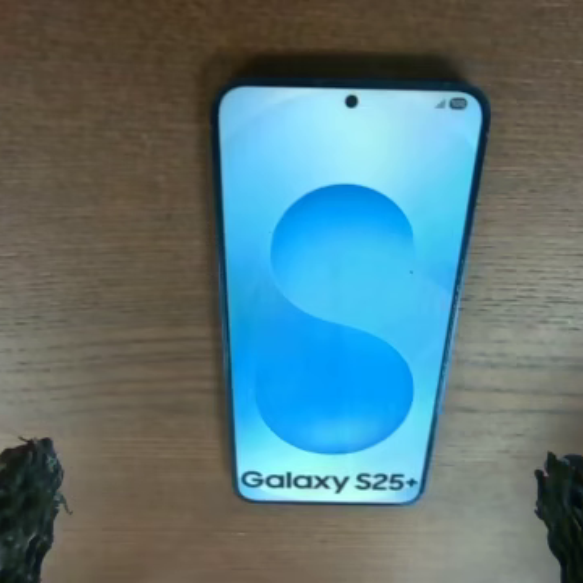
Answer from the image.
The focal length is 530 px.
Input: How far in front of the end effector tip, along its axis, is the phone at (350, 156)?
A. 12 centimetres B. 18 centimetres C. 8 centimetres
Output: C
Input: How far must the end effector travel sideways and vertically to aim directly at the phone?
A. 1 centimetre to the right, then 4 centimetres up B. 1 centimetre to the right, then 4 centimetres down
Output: A
